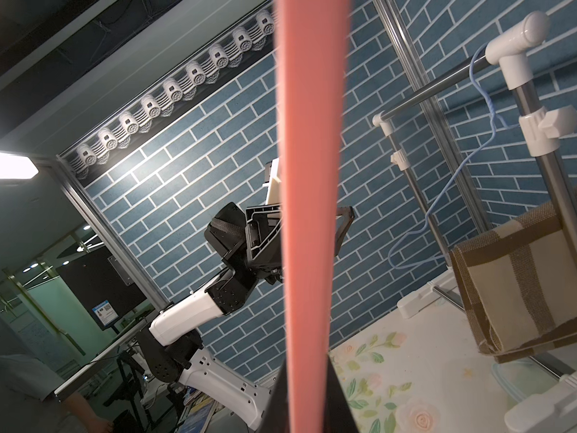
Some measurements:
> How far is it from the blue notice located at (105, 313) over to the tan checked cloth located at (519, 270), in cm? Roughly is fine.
104 cm
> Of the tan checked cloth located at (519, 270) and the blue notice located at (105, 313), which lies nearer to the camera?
The tan checked cloth
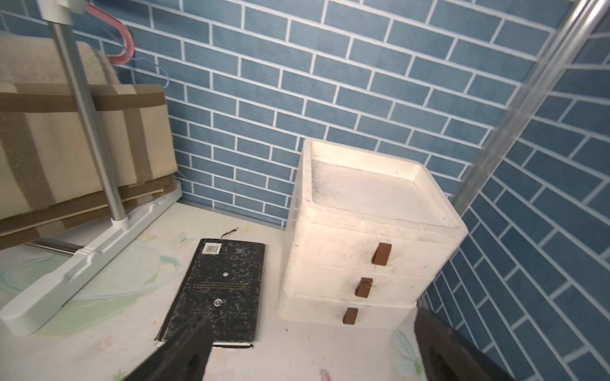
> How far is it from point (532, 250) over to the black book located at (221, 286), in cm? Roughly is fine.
58 cm
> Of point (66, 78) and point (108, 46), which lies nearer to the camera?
Point (66, 78)
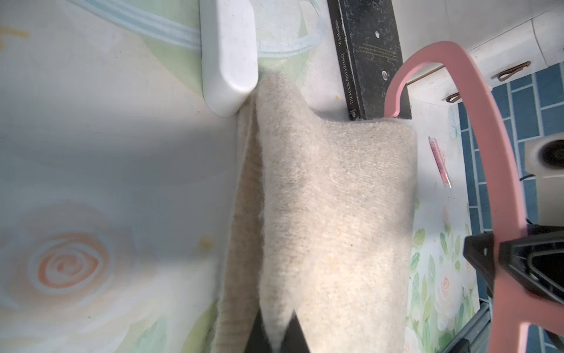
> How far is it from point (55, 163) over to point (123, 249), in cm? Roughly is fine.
6 cm
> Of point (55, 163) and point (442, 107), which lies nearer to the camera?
Point (55, 163)
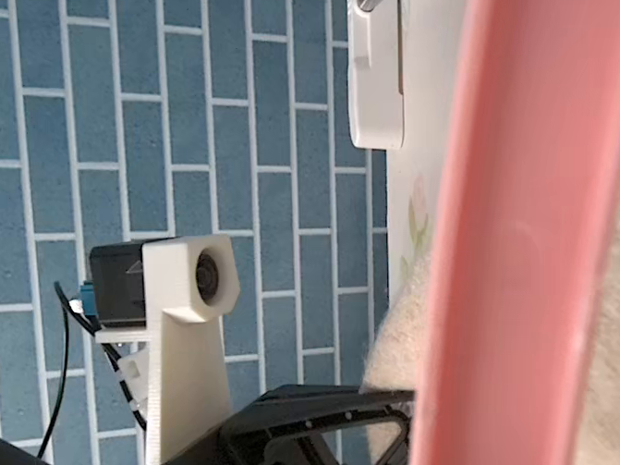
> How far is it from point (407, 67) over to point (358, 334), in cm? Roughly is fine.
30 cm
